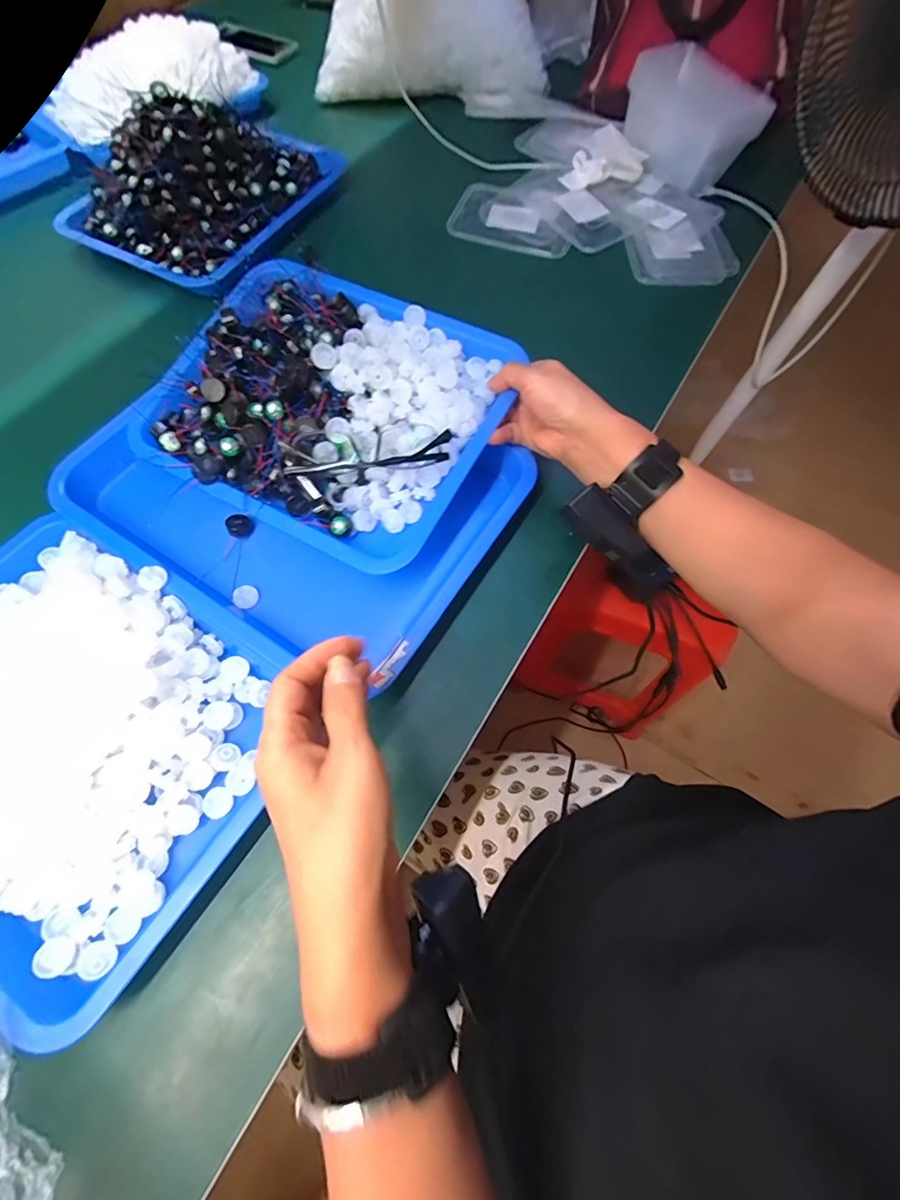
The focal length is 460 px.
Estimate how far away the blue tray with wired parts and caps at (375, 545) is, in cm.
42.5
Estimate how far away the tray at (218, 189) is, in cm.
57.6
